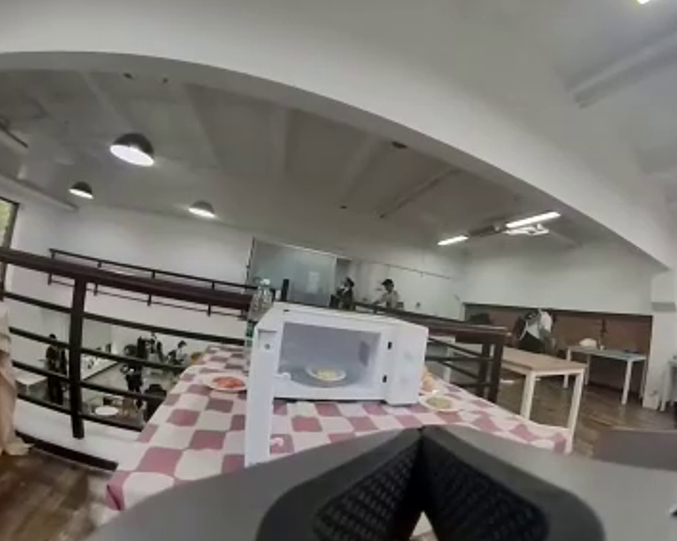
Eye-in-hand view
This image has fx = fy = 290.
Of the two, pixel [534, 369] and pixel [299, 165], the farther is pixel [299, 165].
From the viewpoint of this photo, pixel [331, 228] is 5.5 metres away.
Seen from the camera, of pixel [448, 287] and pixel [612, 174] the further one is pixel [448, 287].
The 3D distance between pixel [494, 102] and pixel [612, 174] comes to 1.8 metres.
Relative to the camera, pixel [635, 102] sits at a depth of 1.6 metres.
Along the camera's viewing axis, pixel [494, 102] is 1.8 metres out.
